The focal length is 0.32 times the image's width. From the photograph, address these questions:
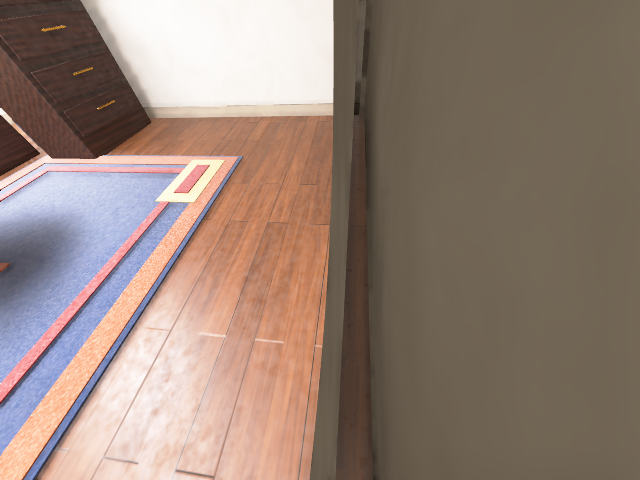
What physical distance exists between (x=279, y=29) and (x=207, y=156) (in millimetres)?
1403

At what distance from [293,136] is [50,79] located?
6.619 feet

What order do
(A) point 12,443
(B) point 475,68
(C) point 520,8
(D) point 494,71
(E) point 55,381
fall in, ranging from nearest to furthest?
1. (C) point 520,8
2. (D) point 494,71
3. (B) point 475,68
4. (A) point 12,443
5. (E) point 55,381

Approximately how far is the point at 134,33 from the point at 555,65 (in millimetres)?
3633

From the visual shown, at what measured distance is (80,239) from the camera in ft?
5.027

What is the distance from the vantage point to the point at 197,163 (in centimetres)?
207.7

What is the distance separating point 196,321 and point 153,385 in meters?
0.281

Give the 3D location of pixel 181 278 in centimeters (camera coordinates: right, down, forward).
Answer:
(-78.3, 21.8, 129.9)

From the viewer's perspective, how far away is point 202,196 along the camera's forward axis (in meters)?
1.756

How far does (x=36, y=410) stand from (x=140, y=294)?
518mm

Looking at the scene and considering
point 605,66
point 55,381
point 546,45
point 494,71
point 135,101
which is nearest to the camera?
point 605,66

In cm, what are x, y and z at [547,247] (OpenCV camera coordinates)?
(13.6, 0.4, 13.7)

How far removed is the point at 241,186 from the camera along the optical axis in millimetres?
1859

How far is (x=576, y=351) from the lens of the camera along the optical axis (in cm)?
11.7

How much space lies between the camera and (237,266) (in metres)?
1.332

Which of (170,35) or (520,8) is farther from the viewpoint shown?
(170,35)

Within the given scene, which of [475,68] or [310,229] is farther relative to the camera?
[310,229]

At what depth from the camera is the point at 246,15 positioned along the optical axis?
2159mm

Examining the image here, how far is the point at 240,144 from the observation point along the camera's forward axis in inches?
92.49

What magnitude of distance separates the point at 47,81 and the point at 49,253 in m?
1.518

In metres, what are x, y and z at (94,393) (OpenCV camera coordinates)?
(-0.929, 0.632, 0.947)

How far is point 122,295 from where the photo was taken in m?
1.218
